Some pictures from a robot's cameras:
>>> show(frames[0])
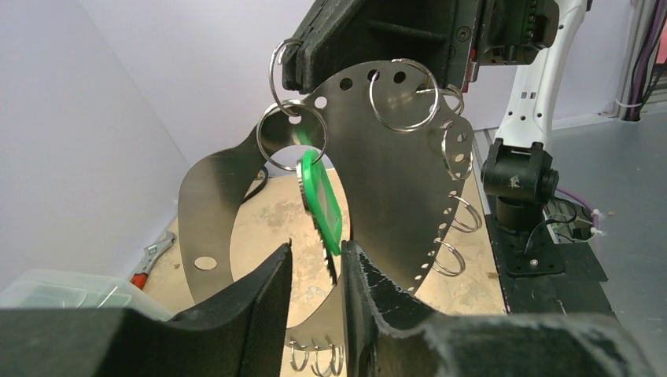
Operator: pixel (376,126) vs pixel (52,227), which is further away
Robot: Pixel (52,227)
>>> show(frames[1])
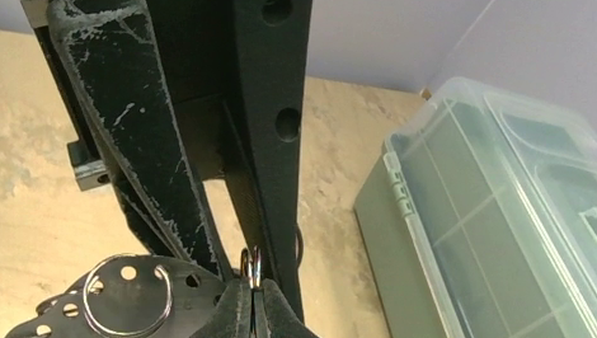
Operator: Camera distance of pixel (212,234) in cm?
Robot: 15.3 centimetres
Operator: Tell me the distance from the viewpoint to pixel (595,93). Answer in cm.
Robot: 74.3 centimetres
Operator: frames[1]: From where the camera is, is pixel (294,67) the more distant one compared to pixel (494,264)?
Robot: No
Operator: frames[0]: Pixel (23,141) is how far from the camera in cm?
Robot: 57.9 centimetres
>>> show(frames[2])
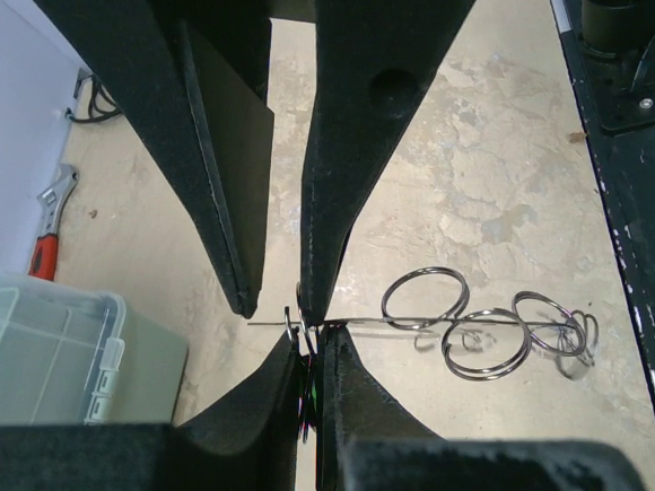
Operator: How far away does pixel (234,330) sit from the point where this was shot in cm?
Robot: 49.1 centimetres
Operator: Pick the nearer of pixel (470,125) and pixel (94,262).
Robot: Pixel (470,125)
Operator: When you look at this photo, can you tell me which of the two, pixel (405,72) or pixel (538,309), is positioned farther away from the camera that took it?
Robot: Pixel (538,309)
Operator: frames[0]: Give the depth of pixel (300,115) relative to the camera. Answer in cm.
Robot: 10.7 centimetres
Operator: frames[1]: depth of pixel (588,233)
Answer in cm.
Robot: 46.4 centimetres
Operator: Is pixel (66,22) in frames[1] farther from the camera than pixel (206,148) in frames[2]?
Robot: Yes
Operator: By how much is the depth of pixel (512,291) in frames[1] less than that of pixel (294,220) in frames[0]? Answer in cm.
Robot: 26.1 centimetres
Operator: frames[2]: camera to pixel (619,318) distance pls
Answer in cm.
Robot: 34.6 centimetres
